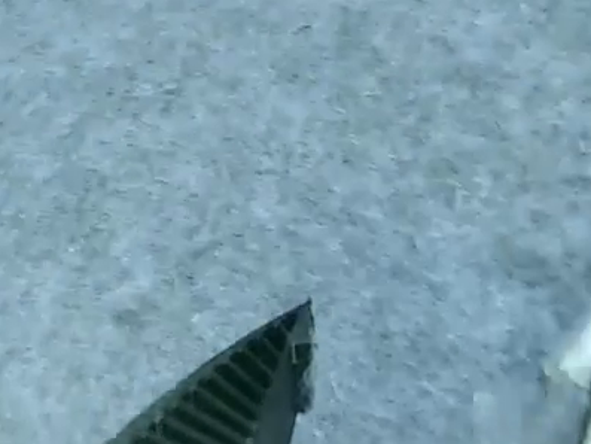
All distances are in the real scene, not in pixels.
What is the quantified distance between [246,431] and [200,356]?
83 mm

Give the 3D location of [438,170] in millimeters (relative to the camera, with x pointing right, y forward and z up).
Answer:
(35, 162, 13)

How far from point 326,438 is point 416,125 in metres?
0.079

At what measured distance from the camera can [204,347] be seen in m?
0.180

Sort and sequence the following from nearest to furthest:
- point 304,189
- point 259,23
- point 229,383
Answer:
point 229,383
point 304,189
point 259,23

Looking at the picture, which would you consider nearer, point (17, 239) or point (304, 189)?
point (304, 189)

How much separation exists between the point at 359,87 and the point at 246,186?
41 millimetres

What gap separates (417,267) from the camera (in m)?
0.159

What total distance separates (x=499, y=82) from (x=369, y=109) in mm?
33

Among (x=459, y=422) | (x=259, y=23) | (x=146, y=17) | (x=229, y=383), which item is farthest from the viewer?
(x=146, y=17)

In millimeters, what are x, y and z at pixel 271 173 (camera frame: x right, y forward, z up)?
(-6, 184, 13)

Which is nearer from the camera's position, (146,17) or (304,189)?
(304,189)

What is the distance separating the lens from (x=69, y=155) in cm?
21.9

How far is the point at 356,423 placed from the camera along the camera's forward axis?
0.513ft

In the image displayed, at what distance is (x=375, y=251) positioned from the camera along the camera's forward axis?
0.540 ft

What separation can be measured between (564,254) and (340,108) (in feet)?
0.228

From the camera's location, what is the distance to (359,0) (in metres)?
0.185

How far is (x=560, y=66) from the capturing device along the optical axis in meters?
0.155

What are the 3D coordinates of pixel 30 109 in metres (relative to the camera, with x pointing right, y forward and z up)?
(-0.089, 0.233, 0.038)

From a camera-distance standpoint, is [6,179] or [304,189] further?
[6,179]

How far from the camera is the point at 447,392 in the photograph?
14.9cm

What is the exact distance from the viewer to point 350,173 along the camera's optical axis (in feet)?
0.567

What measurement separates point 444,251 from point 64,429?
0.388 ft
